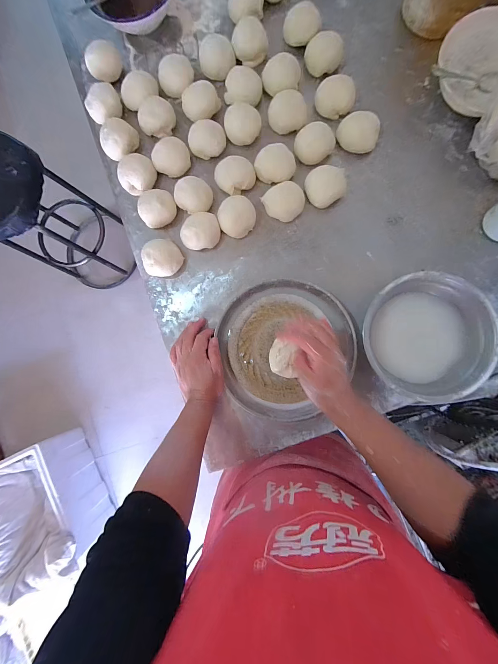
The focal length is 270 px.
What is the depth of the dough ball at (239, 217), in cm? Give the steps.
Edges: (237, 195), (237, 239)
Real size ≈ 8.1 cm
Apparent size = 239 - 195 = 44 px
Distance from the camera = focal length · real size / apparent size = 270 · 8.1 / 44 = 49.7 cm
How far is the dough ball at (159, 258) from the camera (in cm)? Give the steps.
Edges: (141, 258), (184, 258)
Real size ≈ 7.8 cm
Apparent size = 184 - 141 = 43 px
Distance from the camera = focal length · real size / apparent size = 270 · 7.8 / 43 = 49.0 cm
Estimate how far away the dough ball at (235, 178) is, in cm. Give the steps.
Edges: (213, 176), (256, 176)
Real size ≈ 7.7 cm
Apparent size = 256 - 213 = 43 px
Distance from the camera = focal length · real size / apparent size = 270 · 7.7 / 43 = 48.3 cm
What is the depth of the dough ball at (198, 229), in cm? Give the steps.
Edges: (179, 232), (221, 232)
Real size ≈ 7.5 cm
Apparent size = 221 - 179 = 42 px
Distance from the camera = focal length · real size / apparent size = 270 · 7.5 / 42 = 48.2 cm
